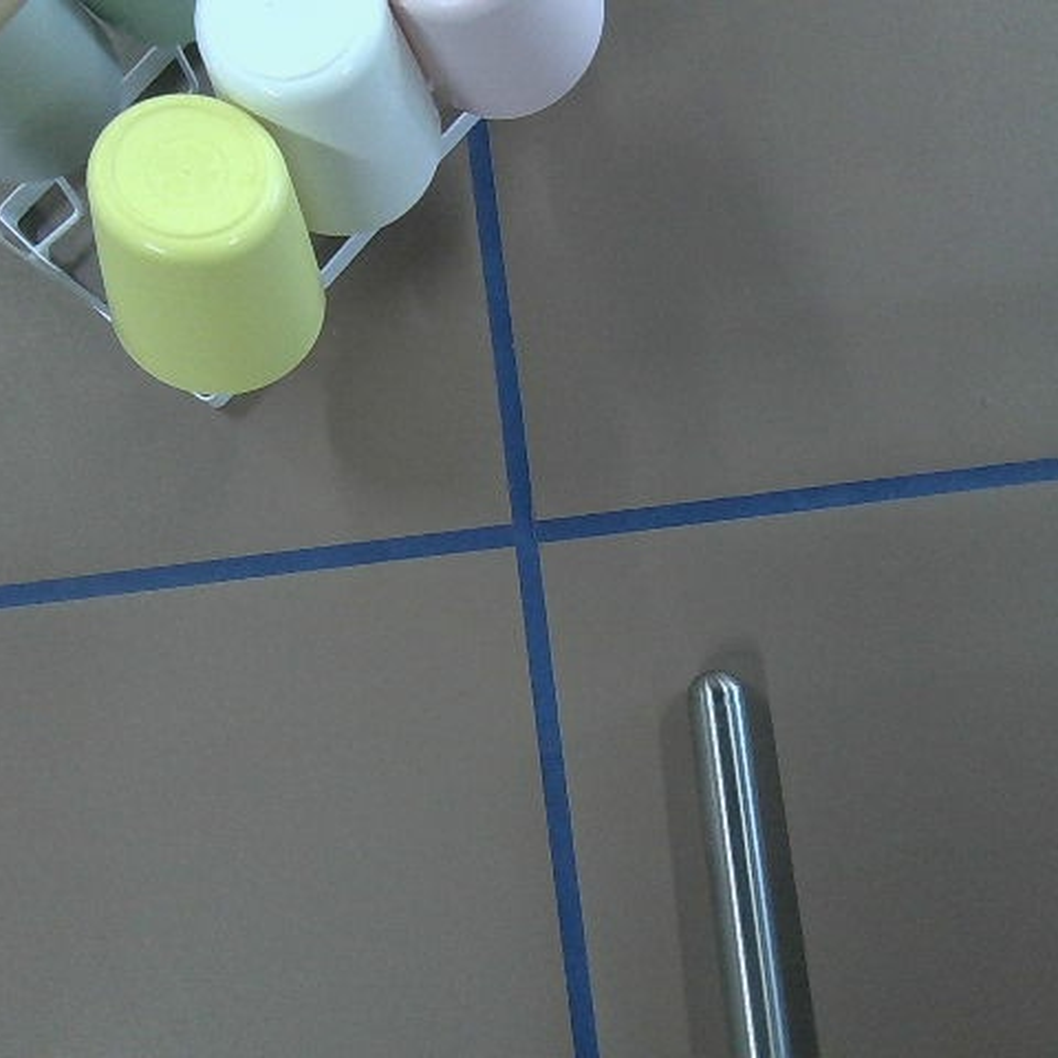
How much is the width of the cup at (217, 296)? 6.3 cm
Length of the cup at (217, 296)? 9.7 cm
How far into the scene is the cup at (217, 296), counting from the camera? 31.6 cm
